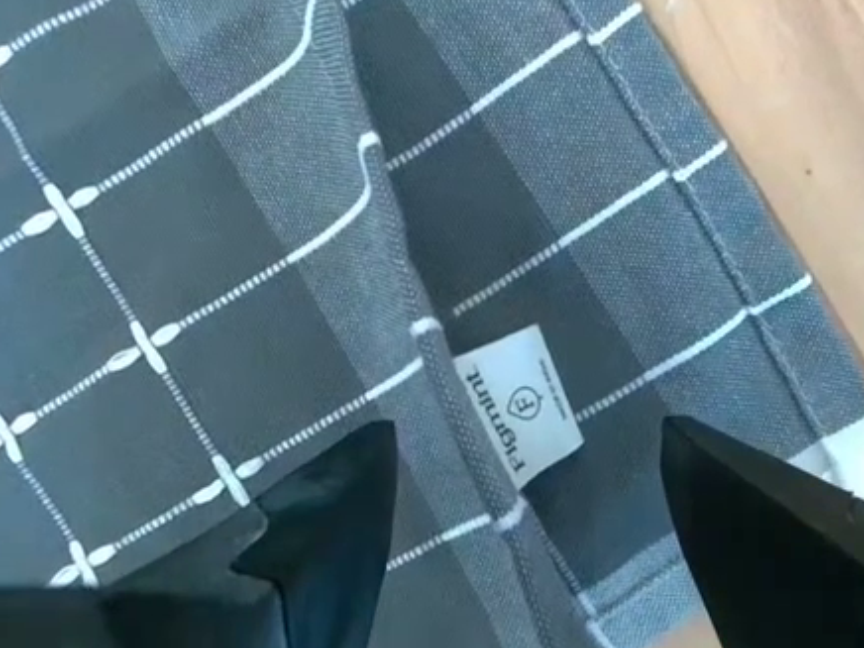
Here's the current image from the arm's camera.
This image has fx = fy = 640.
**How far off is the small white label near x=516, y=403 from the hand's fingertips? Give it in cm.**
approximately 1.7 centimetres

